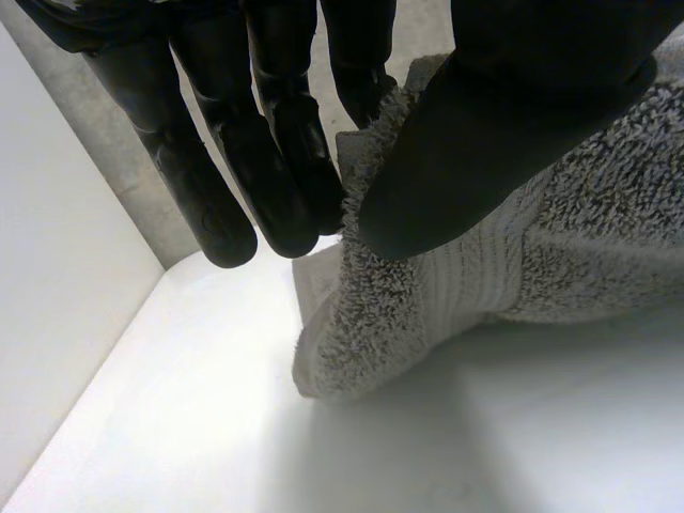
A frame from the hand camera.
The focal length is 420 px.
| the spot at pixel x=353, y=399 observed depth | 239 mm |
| depth to the spot at pixel x=342, y=448 | 214 mm |
| camera proximity the spot at pixel x=99, y=476 vs the spot at pixel x=483, y=383 | the spot at pixel x=483, y=383 |
